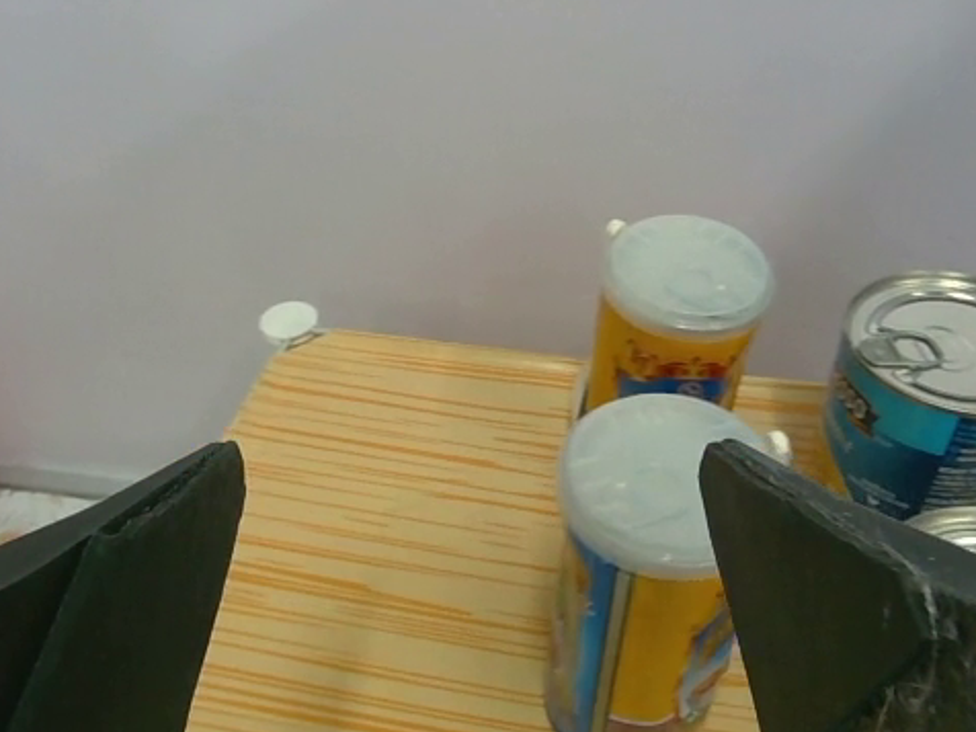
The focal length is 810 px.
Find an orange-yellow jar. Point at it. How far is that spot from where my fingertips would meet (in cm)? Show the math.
Where the fingertips would meet: at (473, 454), depth ≈ 14.9 cm
Orange-yellow jar: at (685, 281), depth ≈ 30.9 cm
Ahead = object depth - fingertip depth = 30.9 - 14.9 = 16.0 cm
Right of the fingertips ≈ 8.1 cm
Down from the fingertips ≈ -4.6 cm
Distance = sqrt(ahead^2 + right^2 + down^2) = sqrt(16.0^2 + 8.1^2 + (-4.6)^2) = 18.5 cm
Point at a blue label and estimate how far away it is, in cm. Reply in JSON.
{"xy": [909, 456], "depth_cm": 31.8}
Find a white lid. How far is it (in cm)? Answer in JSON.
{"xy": [630, 458], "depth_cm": 24.2}
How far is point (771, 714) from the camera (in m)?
0.11
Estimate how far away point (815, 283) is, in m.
0.57
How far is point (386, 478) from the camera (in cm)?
40.9
